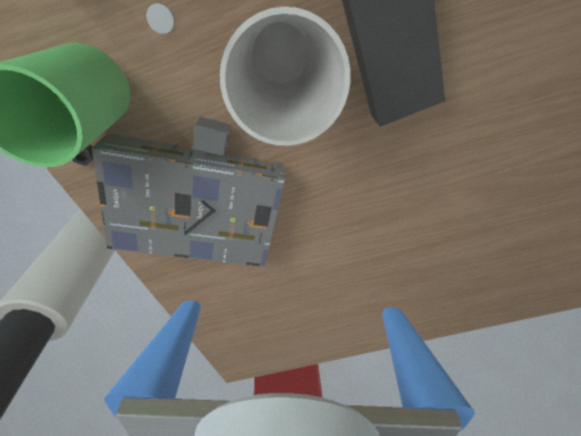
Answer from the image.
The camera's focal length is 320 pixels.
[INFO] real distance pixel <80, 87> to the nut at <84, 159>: 120 mm.
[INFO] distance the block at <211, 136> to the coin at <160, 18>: 98 mm.
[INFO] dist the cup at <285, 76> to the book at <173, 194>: 153 mm.
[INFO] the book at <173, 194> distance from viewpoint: 313 mm.
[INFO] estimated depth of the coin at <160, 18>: 256 mm.
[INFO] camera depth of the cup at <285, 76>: 285 mm.
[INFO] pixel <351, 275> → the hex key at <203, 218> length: 221 mm.
